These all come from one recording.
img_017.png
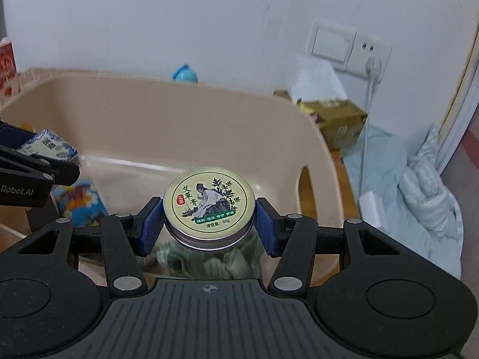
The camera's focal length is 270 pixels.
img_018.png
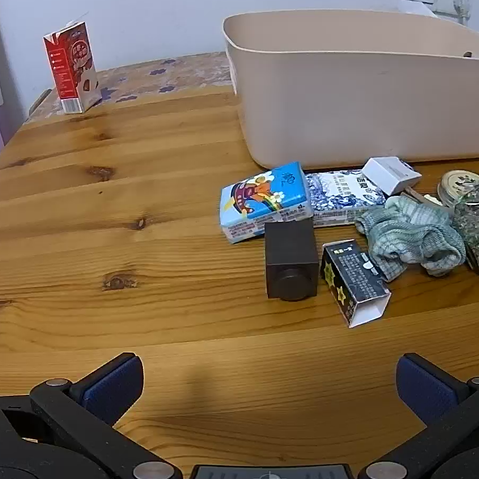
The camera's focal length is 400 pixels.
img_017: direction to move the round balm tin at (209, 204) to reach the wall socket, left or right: right
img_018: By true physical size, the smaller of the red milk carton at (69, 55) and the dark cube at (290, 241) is the dark cube.
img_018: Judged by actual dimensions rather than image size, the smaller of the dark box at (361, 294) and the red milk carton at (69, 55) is the dark box.
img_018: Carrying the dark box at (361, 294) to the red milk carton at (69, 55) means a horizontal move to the left in the frame.
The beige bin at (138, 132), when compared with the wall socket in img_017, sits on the left.
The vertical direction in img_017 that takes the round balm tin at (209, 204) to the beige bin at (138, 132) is up.
